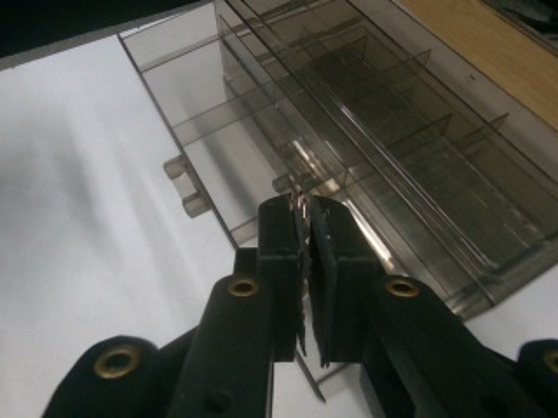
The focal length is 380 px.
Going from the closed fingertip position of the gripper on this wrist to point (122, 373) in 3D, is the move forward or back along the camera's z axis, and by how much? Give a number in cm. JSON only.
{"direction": "back", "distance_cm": 5.7}

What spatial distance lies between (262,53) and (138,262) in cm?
15.8

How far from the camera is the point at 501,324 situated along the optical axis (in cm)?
23.6

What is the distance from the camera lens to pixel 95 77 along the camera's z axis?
0.340 meters

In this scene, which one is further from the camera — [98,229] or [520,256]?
[98,229]

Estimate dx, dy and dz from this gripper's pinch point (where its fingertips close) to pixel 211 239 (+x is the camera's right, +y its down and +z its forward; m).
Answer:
(-0.051, 0.015, 0.150)

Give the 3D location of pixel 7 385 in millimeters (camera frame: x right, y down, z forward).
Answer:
(-161, 105, 216)

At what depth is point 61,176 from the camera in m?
0.287

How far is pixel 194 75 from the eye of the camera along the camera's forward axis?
1.118ft

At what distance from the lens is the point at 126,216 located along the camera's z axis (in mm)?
271

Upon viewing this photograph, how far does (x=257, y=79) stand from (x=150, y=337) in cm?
17.5

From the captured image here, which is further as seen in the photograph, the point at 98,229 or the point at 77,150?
the point at 77,150

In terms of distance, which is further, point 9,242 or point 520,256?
point 9,242

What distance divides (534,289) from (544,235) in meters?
0.119

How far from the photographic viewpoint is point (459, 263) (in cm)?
14.6

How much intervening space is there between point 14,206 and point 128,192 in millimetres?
85

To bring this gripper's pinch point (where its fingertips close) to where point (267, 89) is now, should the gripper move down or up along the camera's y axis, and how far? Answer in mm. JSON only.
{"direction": "up", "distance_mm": 80}

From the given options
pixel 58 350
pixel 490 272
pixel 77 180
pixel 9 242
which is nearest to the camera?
pixel 490 272

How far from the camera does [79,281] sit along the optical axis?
24.7 centimetres

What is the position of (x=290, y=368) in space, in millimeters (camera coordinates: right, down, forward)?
(6, 94, 223)

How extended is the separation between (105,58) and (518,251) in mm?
366

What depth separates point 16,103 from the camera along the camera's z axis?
0.324 meters

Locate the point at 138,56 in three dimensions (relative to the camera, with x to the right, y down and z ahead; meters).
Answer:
(-0.087, -0.095, 0.232)

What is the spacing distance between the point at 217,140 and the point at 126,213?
0.091 meters

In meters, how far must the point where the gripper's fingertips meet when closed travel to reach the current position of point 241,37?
0.171

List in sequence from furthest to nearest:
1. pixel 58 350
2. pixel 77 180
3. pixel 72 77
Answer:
pixel 72 77
pixel 77 180
pixel 58 350

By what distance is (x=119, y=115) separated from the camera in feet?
1.042
